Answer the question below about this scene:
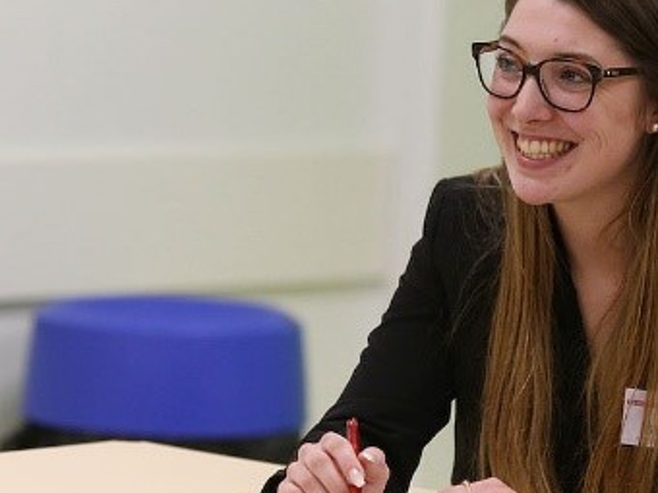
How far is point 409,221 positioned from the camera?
10.9 m

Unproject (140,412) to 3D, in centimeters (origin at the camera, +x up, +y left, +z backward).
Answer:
(-34, 39, -893)

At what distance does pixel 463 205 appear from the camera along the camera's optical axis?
19.4 feet

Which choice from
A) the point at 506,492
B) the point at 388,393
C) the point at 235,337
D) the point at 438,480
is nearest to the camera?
the point at 506,492

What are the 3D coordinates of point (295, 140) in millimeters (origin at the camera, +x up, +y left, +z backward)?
(257, 82, -10439)

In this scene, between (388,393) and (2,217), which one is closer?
(388,393)

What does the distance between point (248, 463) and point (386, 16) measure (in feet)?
15.4

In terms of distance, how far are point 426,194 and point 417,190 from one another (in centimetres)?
5

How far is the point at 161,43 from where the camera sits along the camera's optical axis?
32.2 feet

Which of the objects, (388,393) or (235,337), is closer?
(388,393)

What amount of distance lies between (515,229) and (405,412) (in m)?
0.29

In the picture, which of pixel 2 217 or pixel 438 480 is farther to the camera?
pixel 438 480

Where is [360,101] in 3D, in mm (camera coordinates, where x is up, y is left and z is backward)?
(360, -79, -10749)

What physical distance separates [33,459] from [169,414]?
9.58ft

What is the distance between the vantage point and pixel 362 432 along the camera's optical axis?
5.67 metres

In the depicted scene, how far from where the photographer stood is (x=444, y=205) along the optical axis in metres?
5.95

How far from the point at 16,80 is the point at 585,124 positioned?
3966 millimetres

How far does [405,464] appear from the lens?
18.5 feet

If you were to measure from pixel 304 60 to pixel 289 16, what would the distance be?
0.15 meters

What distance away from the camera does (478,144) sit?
1109 centimetres

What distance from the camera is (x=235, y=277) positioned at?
10.2 meters

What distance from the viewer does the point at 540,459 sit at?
18.1 ft

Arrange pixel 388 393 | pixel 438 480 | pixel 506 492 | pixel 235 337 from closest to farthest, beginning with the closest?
1. pixel 506 492
2. pixel 388 393
3. pixel 235 337
4. pixel 438 480
